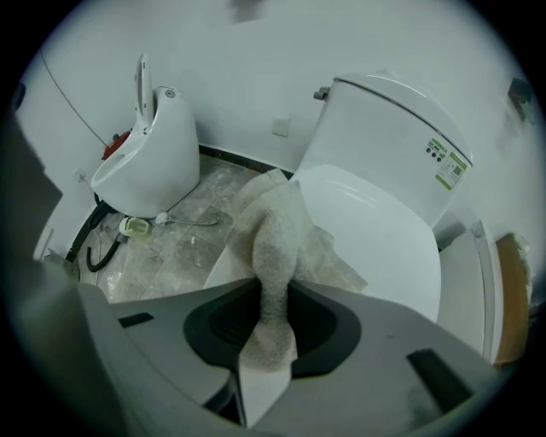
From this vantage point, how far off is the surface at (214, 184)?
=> 85.0 cm.
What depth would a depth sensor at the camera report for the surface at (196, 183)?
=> 81.5 cm.
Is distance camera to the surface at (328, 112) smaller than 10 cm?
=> No.
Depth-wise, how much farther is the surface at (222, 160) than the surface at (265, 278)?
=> 91.3 cm.
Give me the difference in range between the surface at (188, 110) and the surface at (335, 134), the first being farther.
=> 24.9 cm.
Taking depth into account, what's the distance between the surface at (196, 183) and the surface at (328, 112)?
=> 88.2 cm.
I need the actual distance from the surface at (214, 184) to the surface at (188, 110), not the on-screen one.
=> 49.3 cm.
